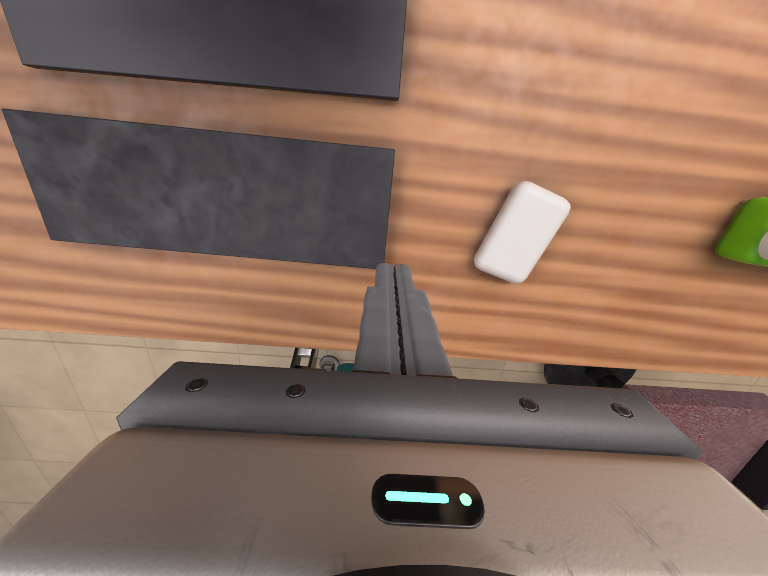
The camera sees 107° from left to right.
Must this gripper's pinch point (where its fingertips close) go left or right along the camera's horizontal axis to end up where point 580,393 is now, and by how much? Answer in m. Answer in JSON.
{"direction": "right", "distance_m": 0.047}

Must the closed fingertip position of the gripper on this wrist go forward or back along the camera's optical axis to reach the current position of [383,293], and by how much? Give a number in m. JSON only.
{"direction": "back", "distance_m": 0.056}

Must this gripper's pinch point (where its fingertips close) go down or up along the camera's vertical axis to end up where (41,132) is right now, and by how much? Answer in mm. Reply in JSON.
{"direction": "up", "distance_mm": 195}

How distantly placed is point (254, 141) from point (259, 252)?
151 mm

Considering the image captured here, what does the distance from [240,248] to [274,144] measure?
0.158 m

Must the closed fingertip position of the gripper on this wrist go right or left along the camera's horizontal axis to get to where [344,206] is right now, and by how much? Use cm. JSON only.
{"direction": "left", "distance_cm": 6.2}

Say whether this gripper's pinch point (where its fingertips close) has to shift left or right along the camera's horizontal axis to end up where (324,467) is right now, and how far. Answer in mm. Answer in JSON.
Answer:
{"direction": "left", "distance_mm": 17}

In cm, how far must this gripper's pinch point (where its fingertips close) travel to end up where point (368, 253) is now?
22.9

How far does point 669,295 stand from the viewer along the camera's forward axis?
48.2 centimetres

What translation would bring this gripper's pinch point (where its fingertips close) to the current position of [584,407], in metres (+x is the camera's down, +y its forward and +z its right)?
(0.037, -0.136, 0.045)

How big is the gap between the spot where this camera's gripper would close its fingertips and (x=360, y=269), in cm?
26.1

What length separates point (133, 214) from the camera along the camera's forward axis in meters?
0.408

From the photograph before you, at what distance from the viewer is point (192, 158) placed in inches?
14.92

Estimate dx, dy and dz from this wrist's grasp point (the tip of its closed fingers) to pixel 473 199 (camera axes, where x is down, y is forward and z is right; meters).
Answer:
(-0.125, 0.212, 0.127)

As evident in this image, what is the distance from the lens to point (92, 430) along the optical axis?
1.641 m

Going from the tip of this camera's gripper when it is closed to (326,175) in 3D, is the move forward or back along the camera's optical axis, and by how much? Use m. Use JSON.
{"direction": "forward", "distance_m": 0.179}

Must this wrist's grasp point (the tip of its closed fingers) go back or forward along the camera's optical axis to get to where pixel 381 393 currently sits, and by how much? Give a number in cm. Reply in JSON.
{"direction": "back", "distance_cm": 13.7}

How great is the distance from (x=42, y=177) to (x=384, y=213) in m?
0.471

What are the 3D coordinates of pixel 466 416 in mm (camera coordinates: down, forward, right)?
(30, 67, 19)

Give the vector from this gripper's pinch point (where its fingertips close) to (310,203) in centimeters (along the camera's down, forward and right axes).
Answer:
(-11.3, 19.4, -11.0)
